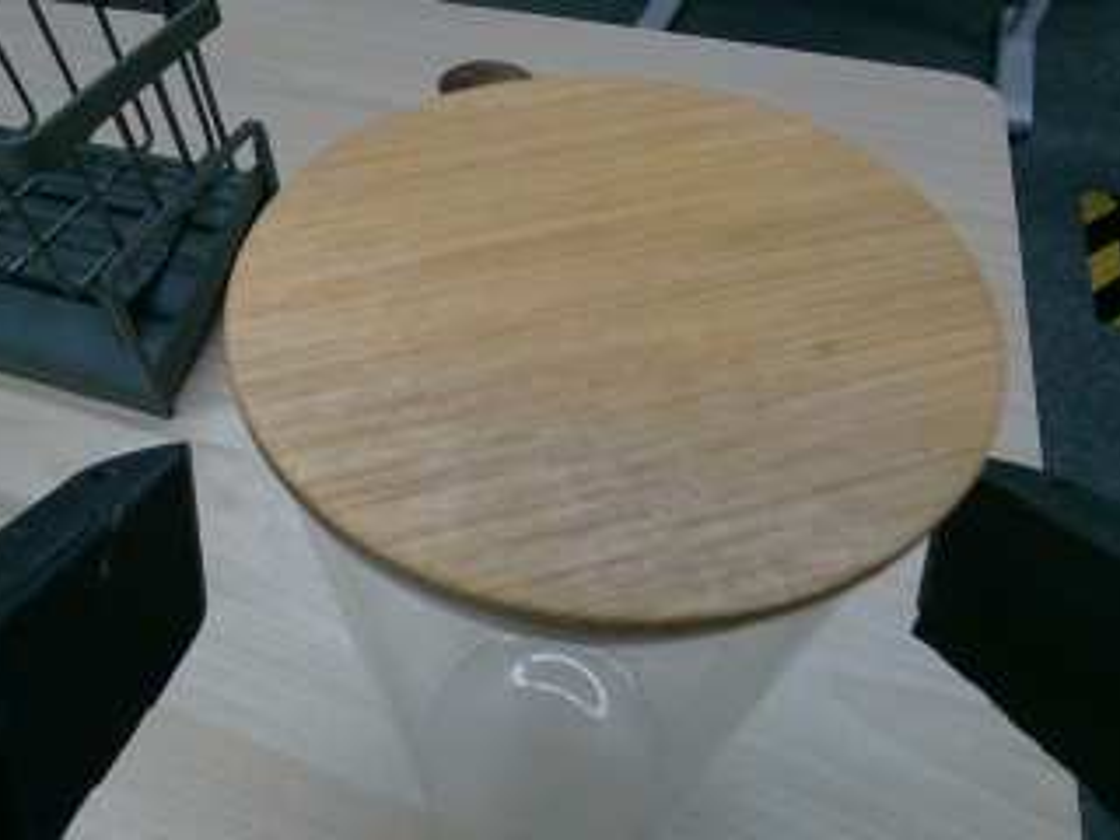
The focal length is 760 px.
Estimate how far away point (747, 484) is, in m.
0.061
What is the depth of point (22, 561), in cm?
6.0
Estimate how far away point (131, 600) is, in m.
0.071
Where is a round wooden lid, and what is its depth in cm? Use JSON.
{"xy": [617, 351], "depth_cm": 6.9}
